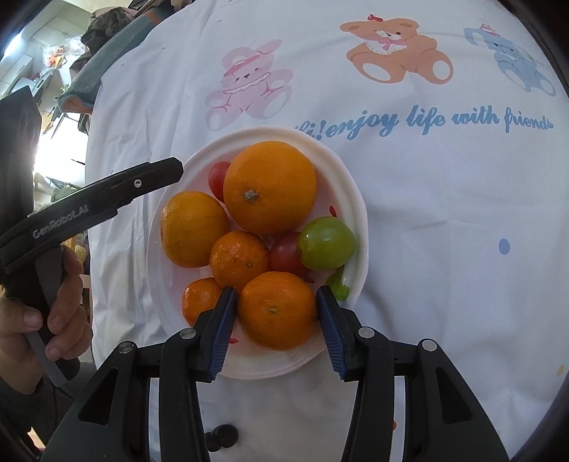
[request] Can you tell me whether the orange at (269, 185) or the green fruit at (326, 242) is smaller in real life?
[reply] the green fruit
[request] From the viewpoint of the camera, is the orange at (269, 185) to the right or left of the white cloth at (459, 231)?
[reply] left
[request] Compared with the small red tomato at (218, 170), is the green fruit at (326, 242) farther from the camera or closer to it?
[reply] closer
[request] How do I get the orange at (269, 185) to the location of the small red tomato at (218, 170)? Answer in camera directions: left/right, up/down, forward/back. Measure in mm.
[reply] left by 43 mm, up by 25 mm, forward by 48 mm
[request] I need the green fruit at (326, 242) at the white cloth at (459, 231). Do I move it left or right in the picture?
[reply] right
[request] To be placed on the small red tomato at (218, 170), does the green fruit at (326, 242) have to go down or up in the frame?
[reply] up
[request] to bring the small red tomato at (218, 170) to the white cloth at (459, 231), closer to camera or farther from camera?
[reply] closer
